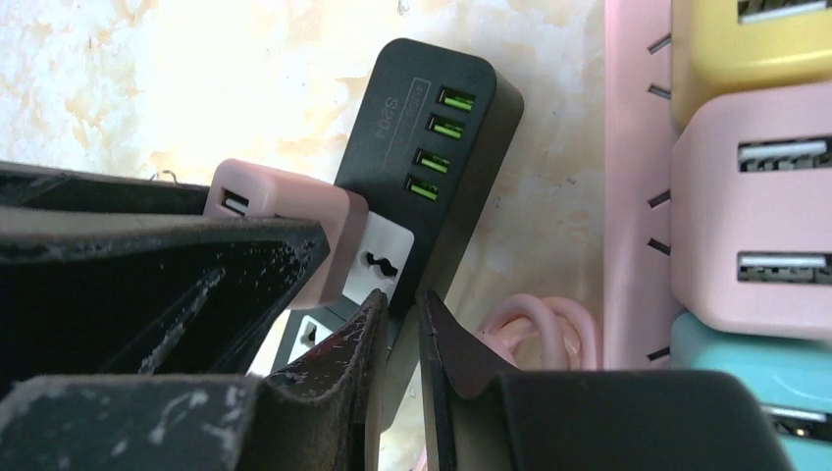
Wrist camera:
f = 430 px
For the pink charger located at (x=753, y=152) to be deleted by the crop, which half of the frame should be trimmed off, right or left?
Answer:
right
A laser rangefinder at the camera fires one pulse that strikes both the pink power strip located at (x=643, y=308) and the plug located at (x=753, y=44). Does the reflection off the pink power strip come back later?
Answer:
yes
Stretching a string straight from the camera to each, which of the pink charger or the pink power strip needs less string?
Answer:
the pink charger
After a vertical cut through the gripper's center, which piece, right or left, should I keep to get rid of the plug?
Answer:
left
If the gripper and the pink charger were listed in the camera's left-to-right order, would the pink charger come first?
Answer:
no
